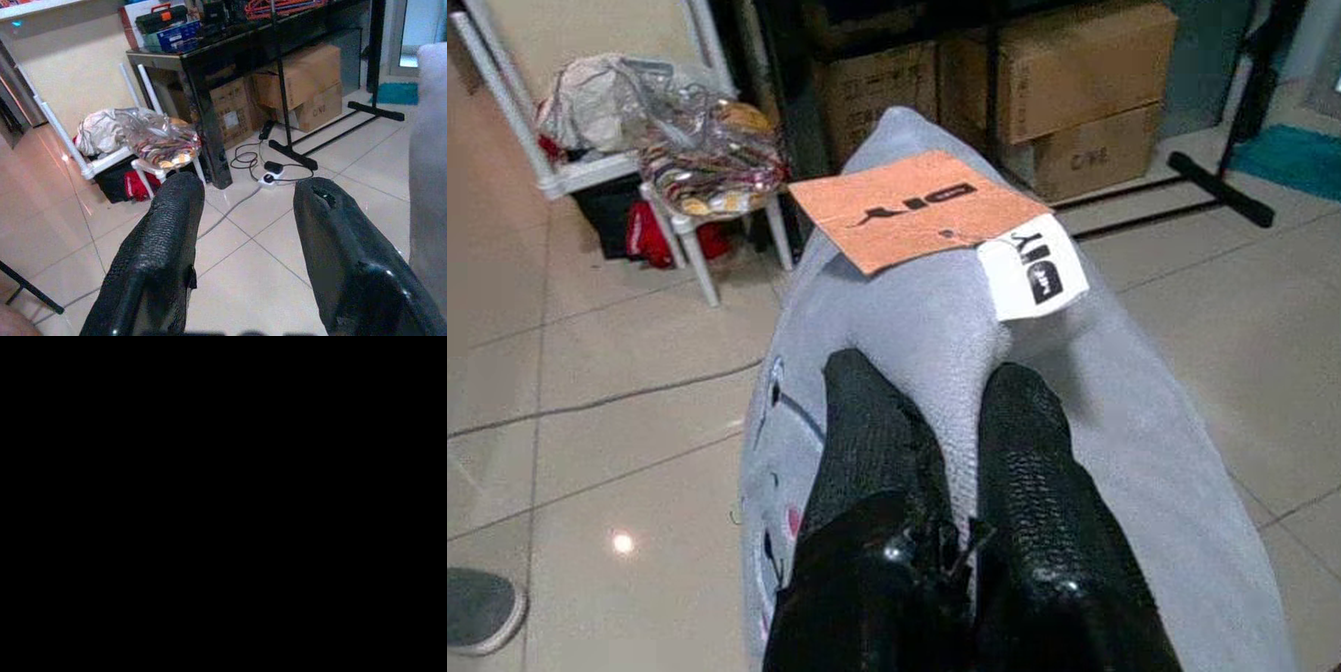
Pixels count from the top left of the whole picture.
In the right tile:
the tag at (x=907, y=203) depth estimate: 13.9 centimetres
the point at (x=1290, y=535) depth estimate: 89.7 centimetres
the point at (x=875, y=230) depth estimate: 12.7 centimetres
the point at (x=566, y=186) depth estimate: 138.9 centimetres
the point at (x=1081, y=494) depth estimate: 6.4 centimetres
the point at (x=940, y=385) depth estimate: 7.7 centimetres
